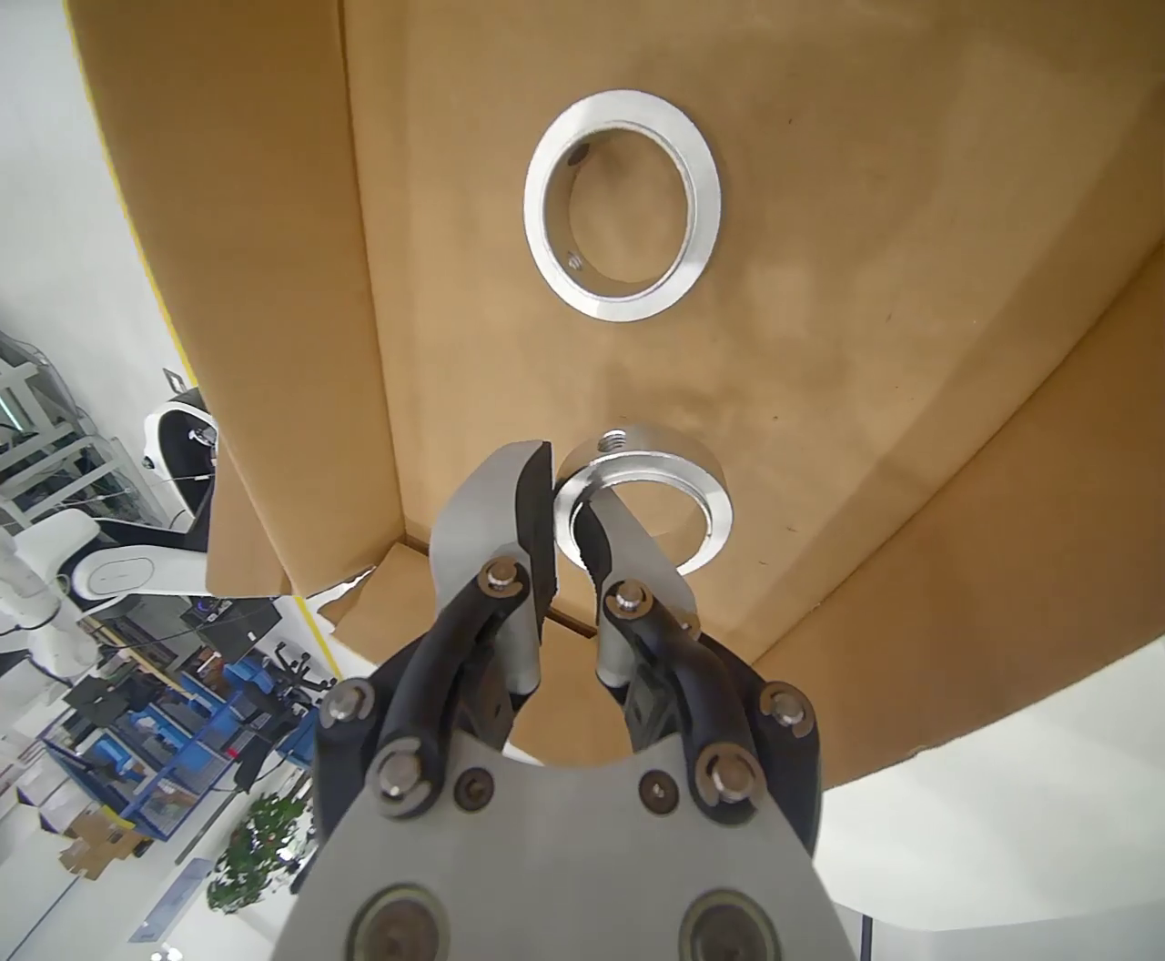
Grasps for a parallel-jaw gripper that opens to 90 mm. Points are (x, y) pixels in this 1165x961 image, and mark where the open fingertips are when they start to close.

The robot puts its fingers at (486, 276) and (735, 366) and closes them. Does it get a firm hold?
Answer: No

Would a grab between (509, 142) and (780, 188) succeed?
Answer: Yes

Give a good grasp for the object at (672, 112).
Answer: [[570, 52], [668, 346]]

